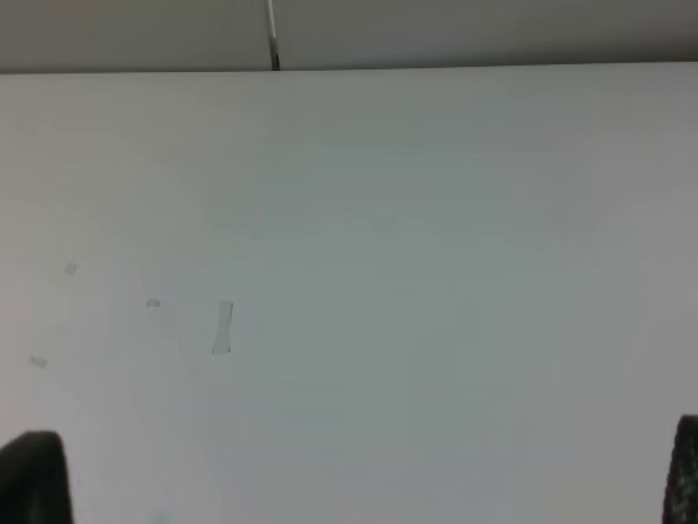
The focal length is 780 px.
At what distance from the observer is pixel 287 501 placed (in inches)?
13.83

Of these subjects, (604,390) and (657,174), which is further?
(657,174)

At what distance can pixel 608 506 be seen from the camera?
34.5cm

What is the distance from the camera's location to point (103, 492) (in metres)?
0.36

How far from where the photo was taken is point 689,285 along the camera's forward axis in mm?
463

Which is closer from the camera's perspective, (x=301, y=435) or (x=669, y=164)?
(x=301, y=435)

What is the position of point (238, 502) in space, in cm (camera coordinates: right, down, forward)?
(-5.1, 11.1, 35.9)

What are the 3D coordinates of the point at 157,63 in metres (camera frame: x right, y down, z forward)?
(-0.167, -0.173, 0.693)

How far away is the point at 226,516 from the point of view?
0.35m

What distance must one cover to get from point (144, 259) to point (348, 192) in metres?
0.15

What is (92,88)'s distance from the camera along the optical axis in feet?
2.16

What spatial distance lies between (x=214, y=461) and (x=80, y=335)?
0.386ft

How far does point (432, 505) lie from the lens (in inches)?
13.92

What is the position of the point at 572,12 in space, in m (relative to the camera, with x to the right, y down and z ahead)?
(0.184, -0.206, 0.659)

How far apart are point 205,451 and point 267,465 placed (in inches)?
1.29

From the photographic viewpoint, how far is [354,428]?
1.270 ft

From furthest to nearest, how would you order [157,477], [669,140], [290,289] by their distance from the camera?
1. [669,140]
2. [290,289]
3. [157,477]

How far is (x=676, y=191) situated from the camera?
0.54 meters

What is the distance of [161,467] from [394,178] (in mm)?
271

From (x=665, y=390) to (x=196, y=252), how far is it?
285 mm

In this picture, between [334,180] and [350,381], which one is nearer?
[350,381]

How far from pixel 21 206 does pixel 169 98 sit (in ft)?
0.53

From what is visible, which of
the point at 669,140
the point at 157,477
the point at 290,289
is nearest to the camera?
the point at 157,477
